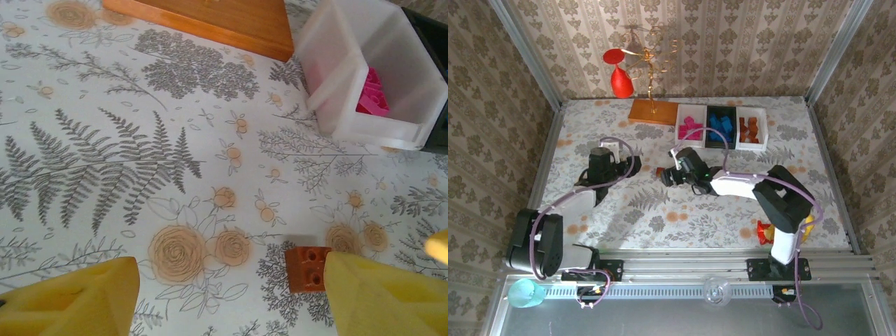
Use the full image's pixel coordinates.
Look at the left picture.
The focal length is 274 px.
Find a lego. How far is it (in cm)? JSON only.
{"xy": [307, 267], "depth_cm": 19.7}
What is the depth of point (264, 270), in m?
0.21
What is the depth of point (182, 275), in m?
0.18
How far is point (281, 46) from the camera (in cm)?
31.6
